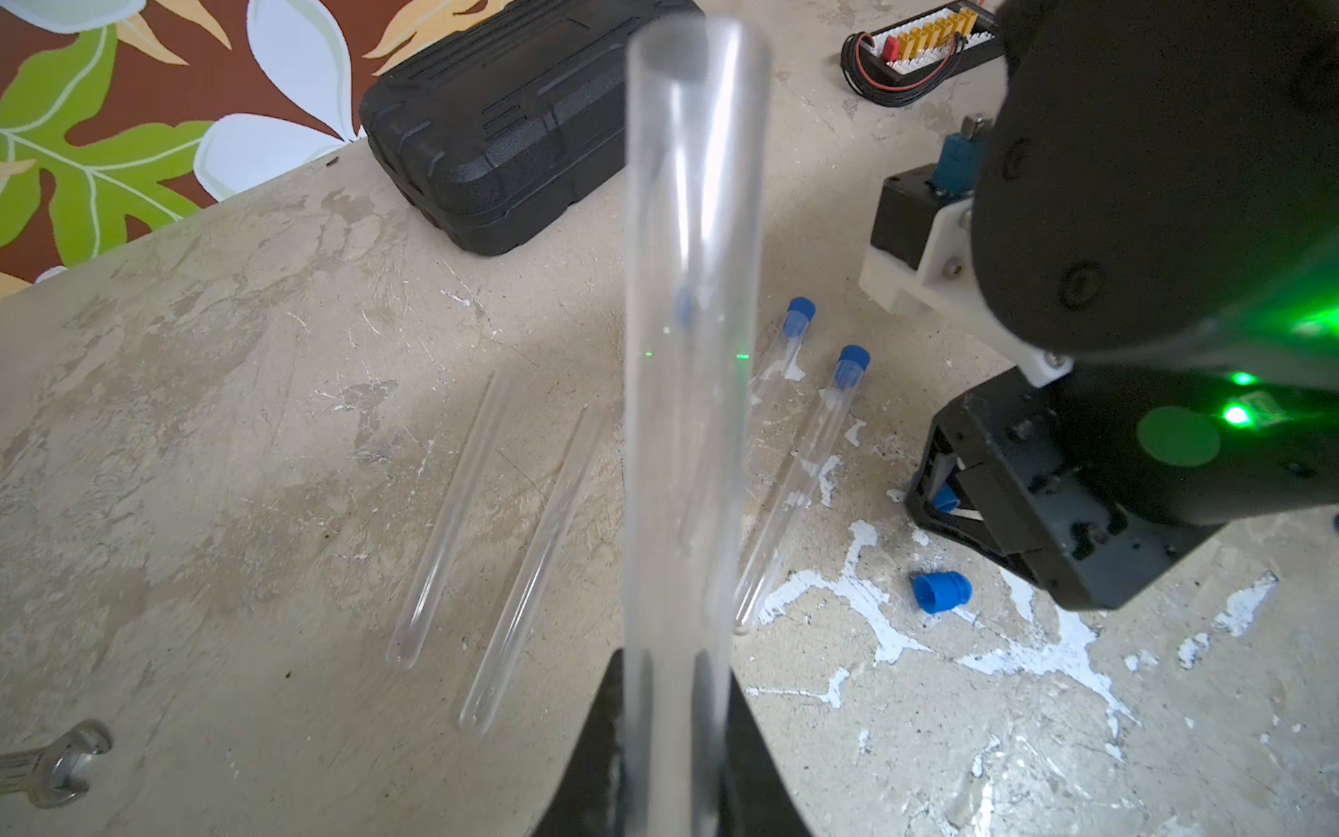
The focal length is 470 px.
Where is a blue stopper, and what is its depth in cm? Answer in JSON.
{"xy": [941, 591], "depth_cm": 20.9}
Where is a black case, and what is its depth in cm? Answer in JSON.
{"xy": [495, 117], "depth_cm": 29.4}
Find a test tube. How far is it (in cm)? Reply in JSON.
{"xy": [523, 602], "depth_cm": 22.7}
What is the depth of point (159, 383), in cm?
29.5
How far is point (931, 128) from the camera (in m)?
0.379
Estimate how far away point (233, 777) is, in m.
0.200
